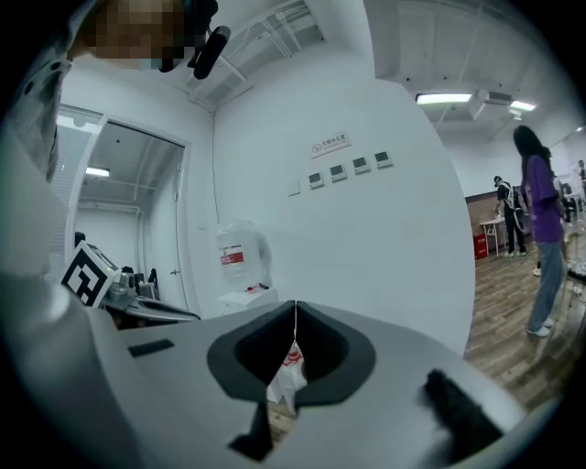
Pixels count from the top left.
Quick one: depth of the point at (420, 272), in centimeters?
54.2
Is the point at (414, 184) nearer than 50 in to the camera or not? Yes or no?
yes
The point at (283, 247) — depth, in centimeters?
88.7
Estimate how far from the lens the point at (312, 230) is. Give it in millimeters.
803
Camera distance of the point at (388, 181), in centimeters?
62.1
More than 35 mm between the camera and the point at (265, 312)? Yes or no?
yes
